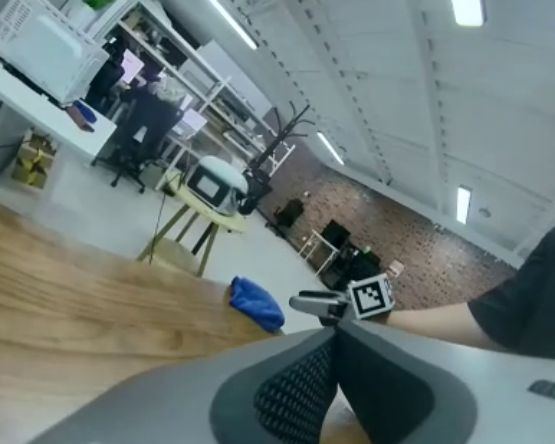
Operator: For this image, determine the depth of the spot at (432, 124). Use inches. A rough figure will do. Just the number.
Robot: 78
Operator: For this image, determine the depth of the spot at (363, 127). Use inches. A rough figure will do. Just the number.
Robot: 137
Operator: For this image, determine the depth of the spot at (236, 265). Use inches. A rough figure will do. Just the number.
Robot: 107
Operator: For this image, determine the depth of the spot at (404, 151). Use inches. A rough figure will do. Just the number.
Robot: 127
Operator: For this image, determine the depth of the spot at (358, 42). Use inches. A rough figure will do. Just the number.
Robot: 76
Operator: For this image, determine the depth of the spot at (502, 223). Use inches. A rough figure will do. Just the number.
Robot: 96
